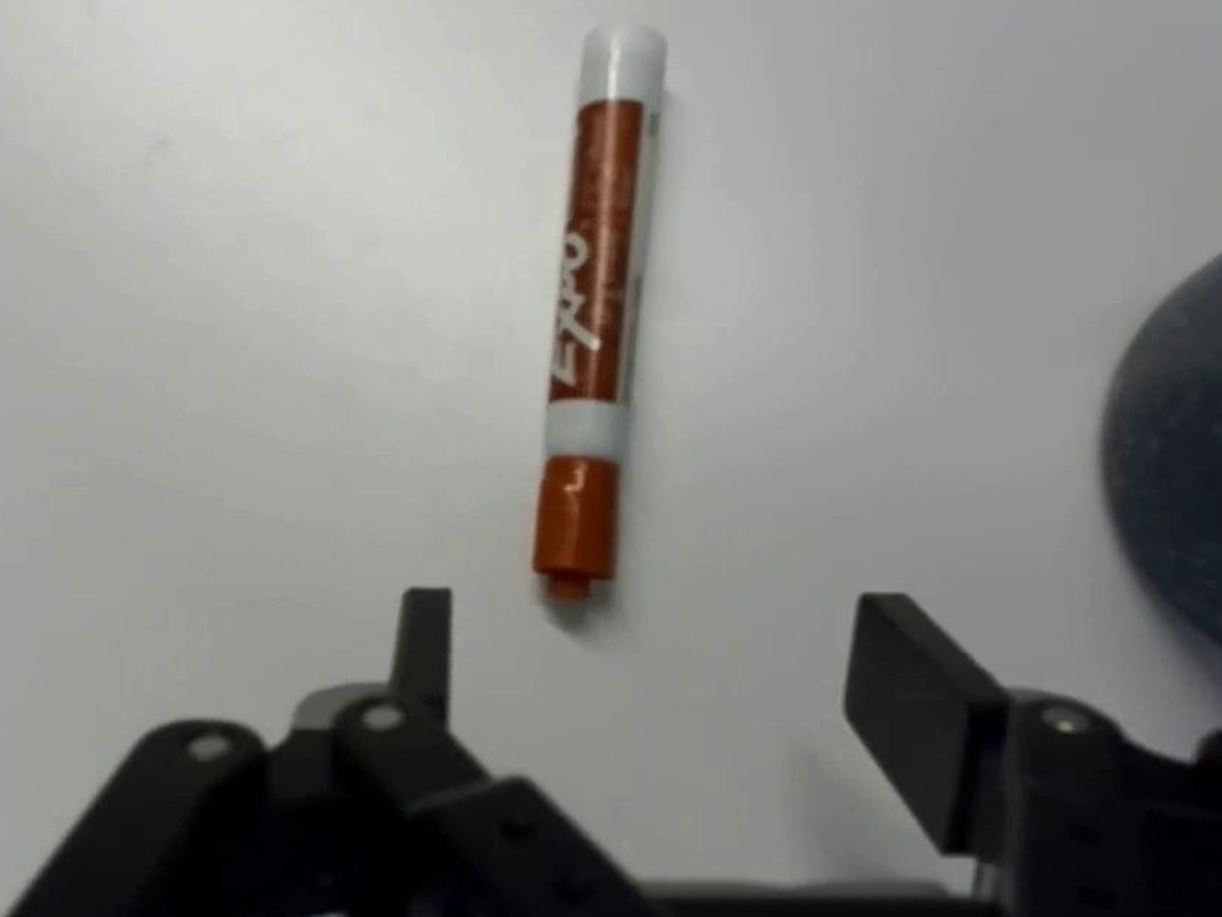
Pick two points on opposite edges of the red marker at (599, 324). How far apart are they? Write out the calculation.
Real size ≈ 1.7 cm
Edge pixels: (555, 320), (636, 328)
Size in pixels = sqrt((636 - 555)^2 + (328 - 320)^2) = 81 px
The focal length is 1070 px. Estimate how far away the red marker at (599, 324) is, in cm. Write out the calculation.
Distance from the camera = focal length * real size / size in pixels = 1070 * 1.7 / 81 = 22.5 cm
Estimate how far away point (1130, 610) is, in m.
0.21
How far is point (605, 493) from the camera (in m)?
0.21
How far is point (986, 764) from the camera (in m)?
0.13
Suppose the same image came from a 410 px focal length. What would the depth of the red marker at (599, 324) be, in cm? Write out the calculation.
Distance from the camera = focal length * real size / size in pixels = 410 * 1.7 / 81 = 8.6 cm
